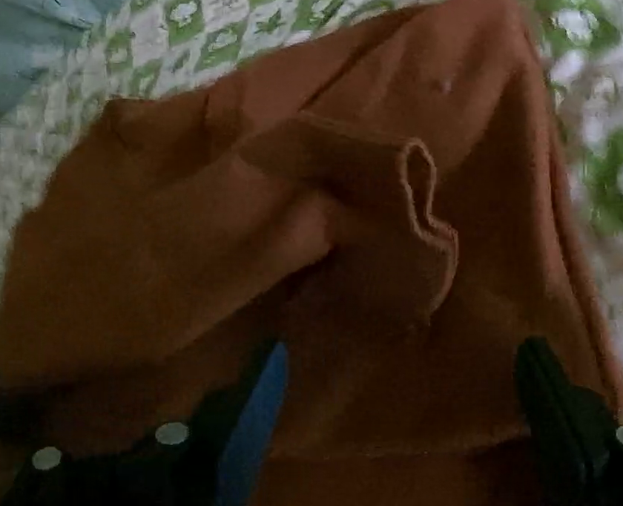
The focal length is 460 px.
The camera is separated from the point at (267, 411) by 10.3 cm.
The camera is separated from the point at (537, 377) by 8.9 cm.
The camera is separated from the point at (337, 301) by 18.0 cm.
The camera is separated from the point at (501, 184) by 15.4 cm.
